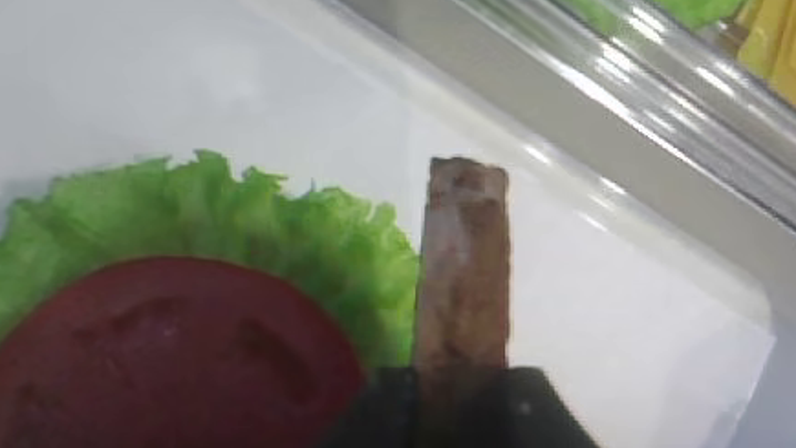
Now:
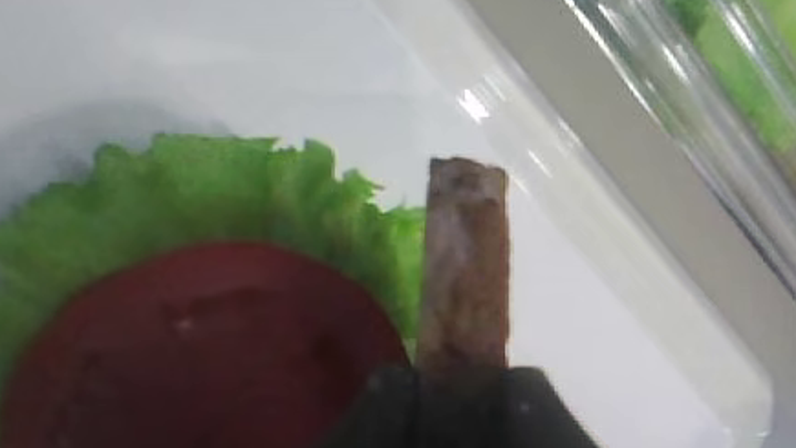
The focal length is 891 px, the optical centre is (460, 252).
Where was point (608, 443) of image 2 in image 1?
[580, 385]
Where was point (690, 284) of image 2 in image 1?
[640, 204]
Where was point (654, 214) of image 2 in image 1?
[573, 143]
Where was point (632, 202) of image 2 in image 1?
[547, 136]
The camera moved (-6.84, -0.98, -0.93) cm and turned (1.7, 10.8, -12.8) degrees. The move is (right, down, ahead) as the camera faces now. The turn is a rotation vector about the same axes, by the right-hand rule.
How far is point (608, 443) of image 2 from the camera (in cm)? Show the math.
In image 1: (580, 385)
Lens distortion: small
With the camera's turn undone = (580, 385) rotated by (-1.7, -10.8, 12.8) degrees = (377, 416)
Parallax in x = 377 - 608 = -231 px
Pixels from centre = 377 - 460 = -83 px
Depth = (focal length * move right - pixels from centre * move ahead) / parallax = (891 * (-6.84) - (-83) * (-0.93)) / (-231) = (-6094.44 - 77.19) / (-231) = -6171.63 / (-231) = 26.7 cm
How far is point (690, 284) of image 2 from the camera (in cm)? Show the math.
In image 1: (640, 204)
Lens distortion: small
With the camera's turn undone = (640, 204) rotated by (-1.7, -10.8, 12.8) degrees = (474, 253)
Parallax in x = 474 - 690 = -216 px
Pixels from centre = 474 - 460 = 14 px
Depth = (focal length * move right - pixels from centre * move ahead) / parallax = (891 * (-6.84) - 14 * (-0.93)) / (-216) = (-6094.44 - (-13.02)) / (-216) = -6081.42 / (-216) = 28.2 cm
